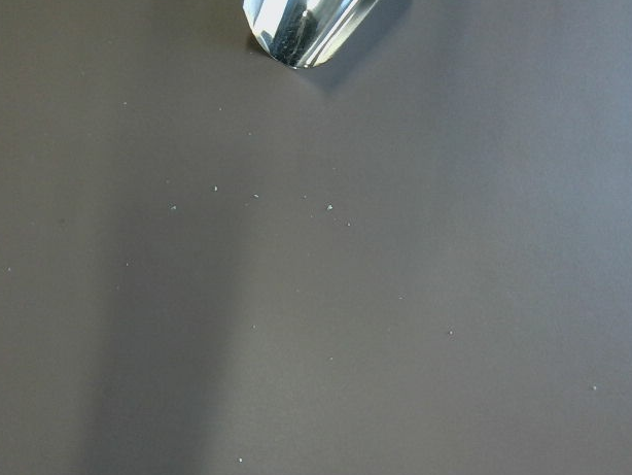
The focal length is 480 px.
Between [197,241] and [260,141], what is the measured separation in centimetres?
8.3

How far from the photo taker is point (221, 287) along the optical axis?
33.5 cm

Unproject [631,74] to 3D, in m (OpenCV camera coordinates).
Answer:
(0.223, -0.115, 0.333)

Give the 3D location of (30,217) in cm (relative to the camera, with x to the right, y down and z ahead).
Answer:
(-20.0, -1.4, 33.3)

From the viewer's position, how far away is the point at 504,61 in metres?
0.332

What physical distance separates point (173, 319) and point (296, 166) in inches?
5.45

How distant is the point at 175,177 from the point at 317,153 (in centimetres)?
10.1

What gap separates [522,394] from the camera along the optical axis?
339 mm

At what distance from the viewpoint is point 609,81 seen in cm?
33.3

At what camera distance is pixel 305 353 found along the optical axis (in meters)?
0.337

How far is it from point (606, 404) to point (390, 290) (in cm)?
17.6

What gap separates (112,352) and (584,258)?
34.0 cm

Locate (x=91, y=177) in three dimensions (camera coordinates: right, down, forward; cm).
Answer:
(-15.7, -4.2, 33.2)

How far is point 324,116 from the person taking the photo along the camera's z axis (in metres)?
0.332

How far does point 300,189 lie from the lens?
1.095ft

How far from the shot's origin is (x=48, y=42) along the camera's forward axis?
1.080ft

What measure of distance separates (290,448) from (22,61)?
0.330 meters

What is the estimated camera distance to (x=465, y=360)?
0.338 meters
